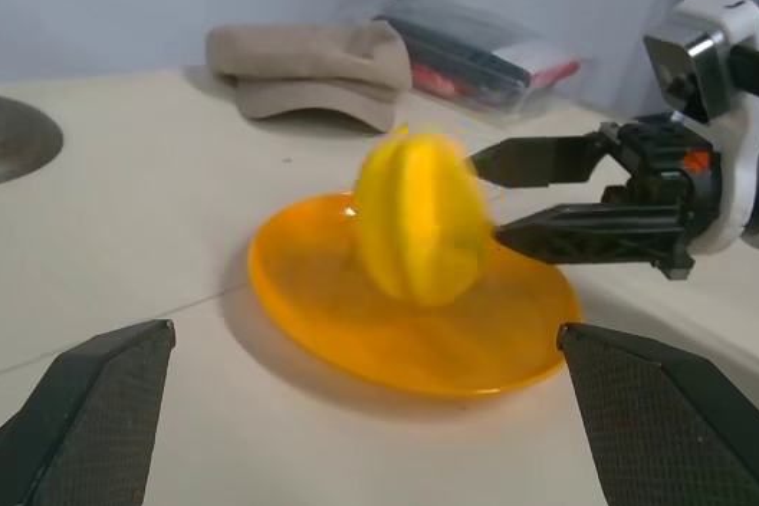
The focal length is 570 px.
Jaw opening for the fruit?
a: 33 millimeters
b: 61 millimeters
c: 18 millimeters
d: 10 millimeters
Answer: b
which is deeper the fruit or the plate
a: the fruit
b: the plate
Answer: b
Estimate the real-world distance between the plate and the fruit.
a: 78 millimeters
b: 128 millimeters
c: 211 millimeters
Answer: a
